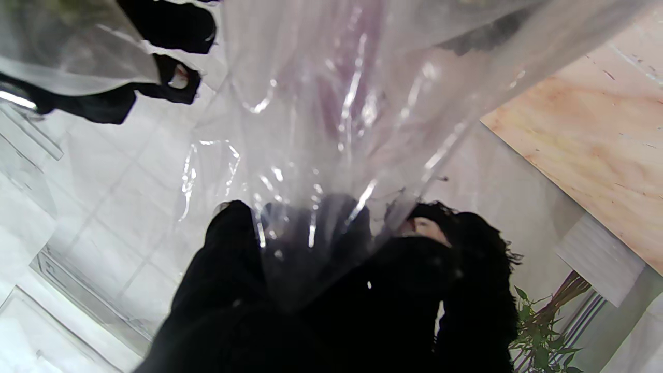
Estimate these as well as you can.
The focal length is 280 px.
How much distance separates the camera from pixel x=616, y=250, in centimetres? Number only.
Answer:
49.5
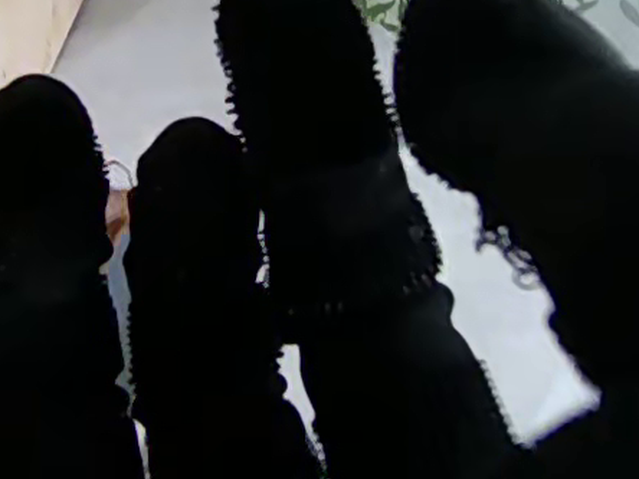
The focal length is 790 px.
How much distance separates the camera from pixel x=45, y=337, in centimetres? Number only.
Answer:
10.9
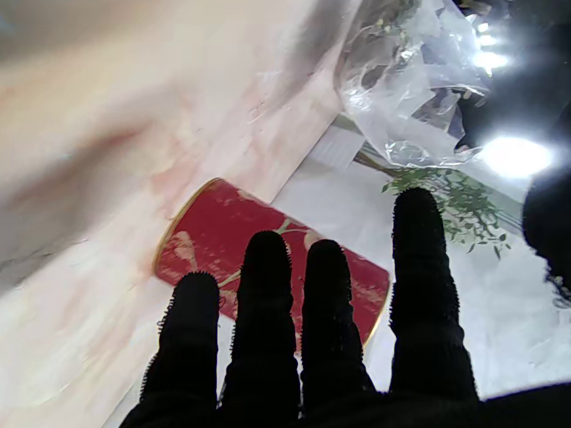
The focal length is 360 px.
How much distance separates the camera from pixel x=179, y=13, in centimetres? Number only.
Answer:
16.6
